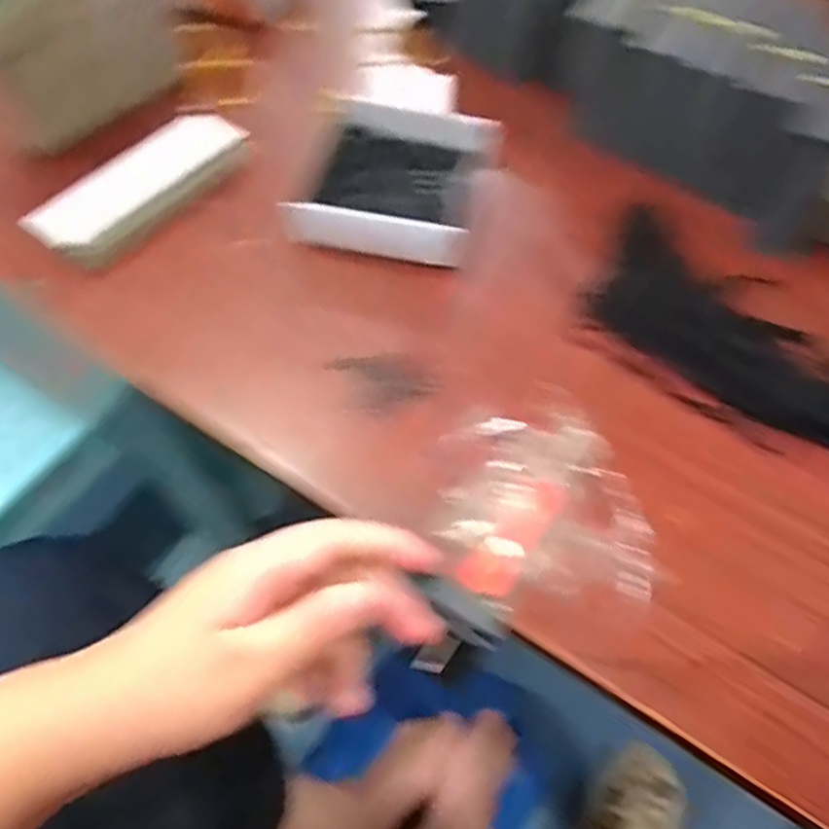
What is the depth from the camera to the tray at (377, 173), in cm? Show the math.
Edge pixels: (280, 205), (467, 238)
Physical size across the view ≈ 11.4 cm
Apparent size = √((467 − 280)² + (238 − 205)²) = 190 px
Focal length ≈ 750 px
Distance from the camera = focal length × physical size / apparent size = 750 × 11.4 / 190 = 45.0 cm
